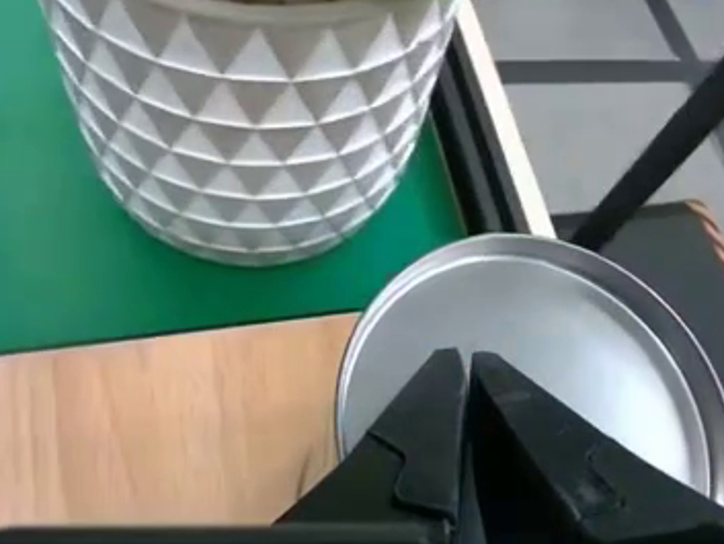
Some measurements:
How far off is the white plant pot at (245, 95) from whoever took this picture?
Around 17.5 cm

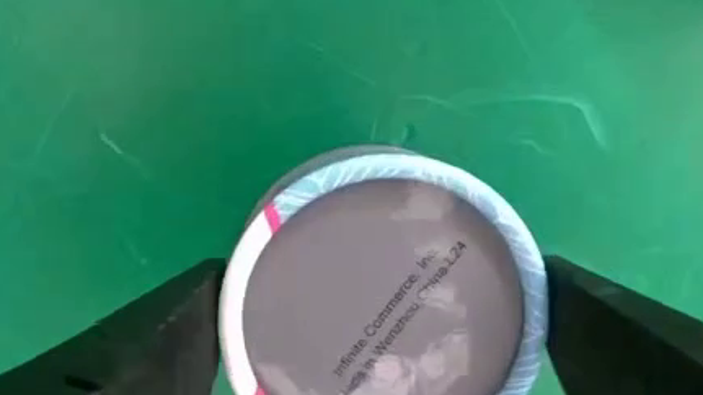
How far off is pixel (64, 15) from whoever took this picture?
Around 12.2 cm

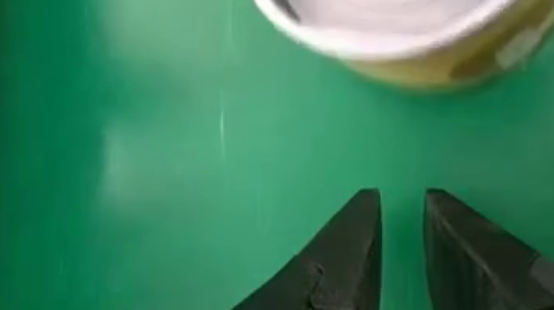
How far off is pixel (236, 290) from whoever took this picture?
Around 13.0 cm

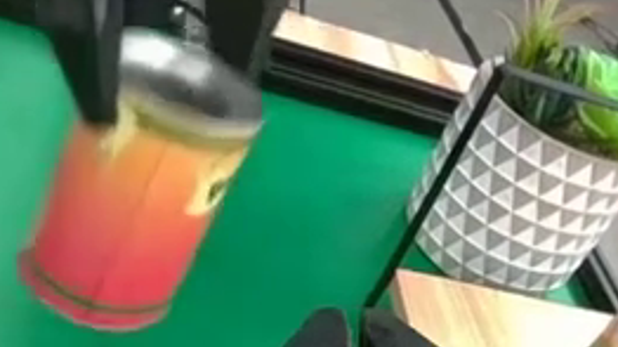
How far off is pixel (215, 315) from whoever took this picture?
Around 42.3 cm

